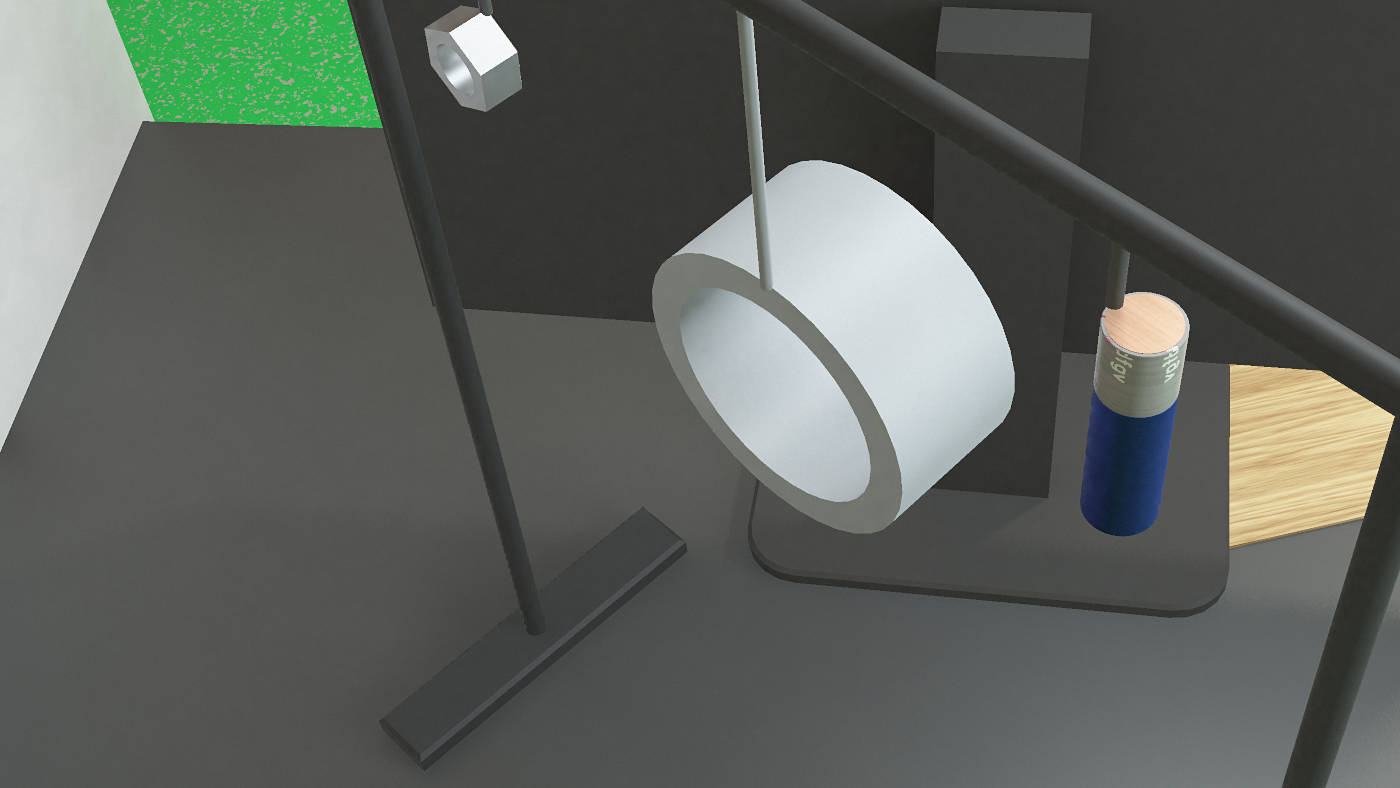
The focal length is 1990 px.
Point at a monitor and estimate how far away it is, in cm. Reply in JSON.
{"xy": [1084, 80], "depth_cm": 72.5}
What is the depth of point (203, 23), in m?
2.528
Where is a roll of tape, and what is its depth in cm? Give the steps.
Position in the image: (859, 324)
Edge pixels: (731, 211), (942, 475)
Size in pixels = √((942 − 731)² + (475 − 211)²) = 338 px
True size ≈ 9.5 cm
Depth = focal length × true size ÷ size in pixels = 1990 × 9.5 ÷ 338 = 55.9 cm
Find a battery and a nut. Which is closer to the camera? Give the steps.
Battery: pixel (1132, 412), depth ≈ 42.4 cm
Nut: pixel (473, 58), depth ≈ 55.7 cm
Compare the depths: 42.4 < 55.7
Answer: battery
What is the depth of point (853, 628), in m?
0.904
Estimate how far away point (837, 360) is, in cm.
53.0
